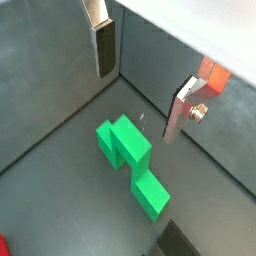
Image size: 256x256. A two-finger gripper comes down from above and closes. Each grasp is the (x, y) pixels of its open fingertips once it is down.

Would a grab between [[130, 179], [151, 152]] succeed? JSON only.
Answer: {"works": true}

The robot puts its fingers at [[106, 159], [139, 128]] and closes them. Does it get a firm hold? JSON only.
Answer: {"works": true}

